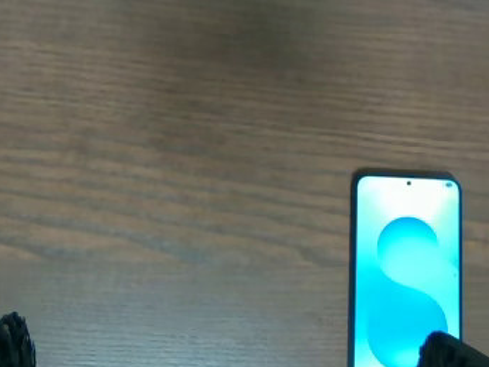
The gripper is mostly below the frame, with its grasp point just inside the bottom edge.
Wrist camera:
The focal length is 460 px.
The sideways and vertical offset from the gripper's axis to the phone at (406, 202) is 12.1 cm right and 6.5 cm down.
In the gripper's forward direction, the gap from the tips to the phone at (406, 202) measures 20.3 cm.
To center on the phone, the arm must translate right.
